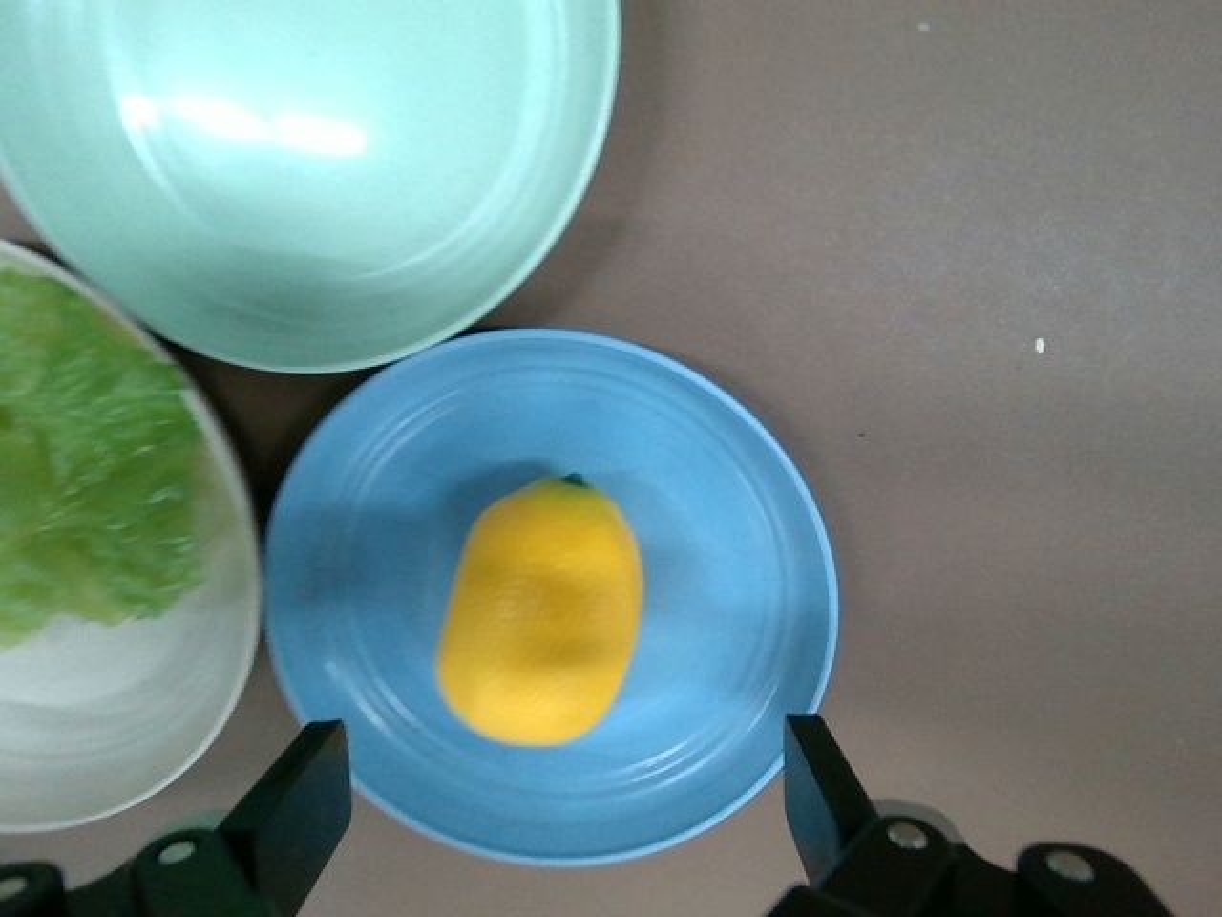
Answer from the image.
> Report the depth value at the lemon. Answer in cm. Number only.
22
> width of the blue plate, in cm? Number only.
20
> What distance is there between the blue plate @ (755,554) and the lemon @ (545,612), in cm? Number only.
8
